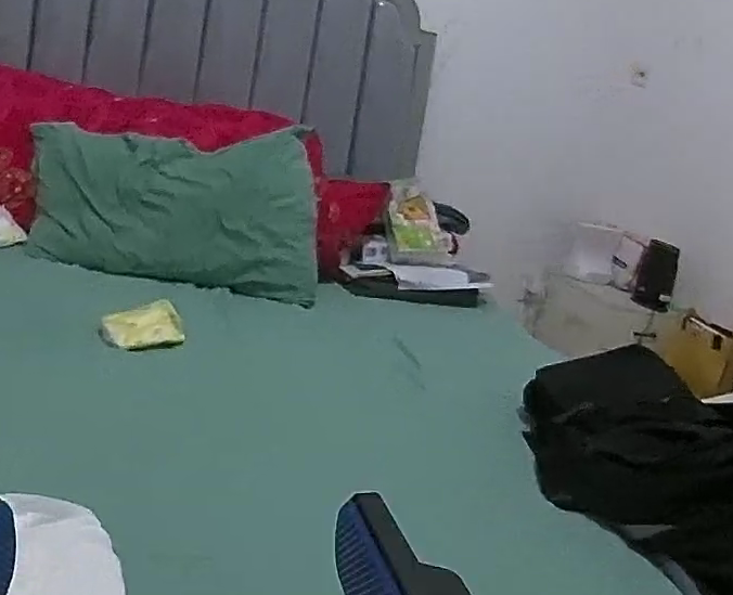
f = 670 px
Camera-to-point at (x=103, y=166) range in feet? Roughly is fine. Reply in plain English. -> From the lens, the point at (x=103, y=166) is about 4 ft away.
Where along the depth axis is the point at (x=259, y=211), counting from the camera in feet? Roughly is fine. Reply in plain English. -> Looking through the camera, the point at (x=259, y=211) is about 4 ft away.
For this image, is the camera closer to the point at (x=33, y=64) or not, when compared with the point at (x=437, y=99)? -> yep
Estimate, in the real 3D scene, the distance from the point at (x=694, y=12) to the point at (x=437, y=99). (in feet) Roughly is fine. Reply in plain English. -> In the real scene, the point at (x=694, y=12) and the point at (x=437, y=99) are separated by 4 ft, point to point.
Of the point at (x=648, y=592) and the point at (x=128, y=128), which sits deeper in the scene? Reply in plain English. -> Given the point at (x=648, y=592) and the point at (x=128, y=128), the farther one from the lens is the point at (x=128, y=128).
If I'm looking through this camera, how far away is the point at (x=694, y=12) in feet? Roughly is fine. Reply in plain English. -> From where the picture was taken, the point at (x=694, y=12) is about 8 ft away.
Distance from the point at (x=103, y=166) to the point at (x=259, y=211) in feet? Roughly is fine. Reply in plain English. -> The real-world distance between the point at (x=259, y=211) and the point at (x=103, y=166) is approximately 1 ft.
